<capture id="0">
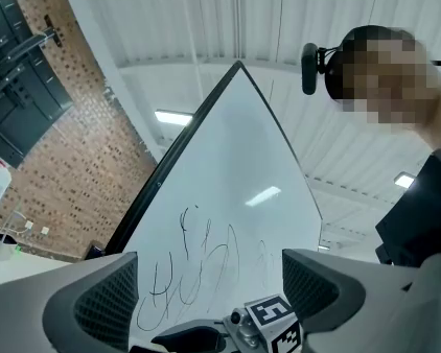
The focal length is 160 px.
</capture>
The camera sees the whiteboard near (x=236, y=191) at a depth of 1.2 feet.
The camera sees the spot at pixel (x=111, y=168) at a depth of 7.4 feet.
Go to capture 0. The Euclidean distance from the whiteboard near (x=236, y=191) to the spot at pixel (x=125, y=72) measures 8.4 feet.
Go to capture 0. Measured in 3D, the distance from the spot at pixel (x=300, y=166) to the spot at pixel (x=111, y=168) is 8.7 feet.
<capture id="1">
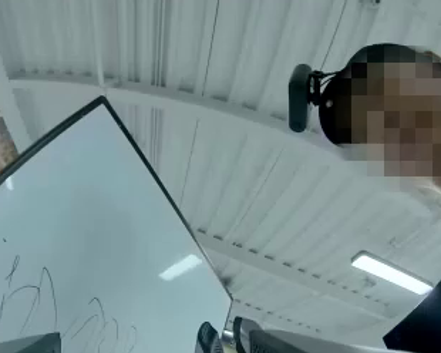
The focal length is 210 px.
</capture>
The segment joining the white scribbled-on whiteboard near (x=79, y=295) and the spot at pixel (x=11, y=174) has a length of 1.0 feet.
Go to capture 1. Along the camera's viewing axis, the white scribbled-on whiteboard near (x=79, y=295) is 1.2 feet out.
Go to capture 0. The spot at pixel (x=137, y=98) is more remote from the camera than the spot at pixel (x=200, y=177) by 6.5 feet.
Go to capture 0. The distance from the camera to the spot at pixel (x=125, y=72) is 5.9 feet.
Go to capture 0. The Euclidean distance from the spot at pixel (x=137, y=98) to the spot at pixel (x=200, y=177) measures 8.9 feet.
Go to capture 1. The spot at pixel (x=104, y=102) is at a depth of 1.8 feet.
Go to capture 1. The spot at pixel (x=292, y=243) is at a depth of 8.5 feet.
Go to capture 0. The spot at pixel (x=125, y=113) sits 7.2 feet from the camera.
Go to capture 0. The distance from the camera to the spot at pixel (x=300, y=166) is 2.4 feet.
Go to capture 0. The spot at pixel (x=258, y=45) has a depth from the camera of 4.1 feet.
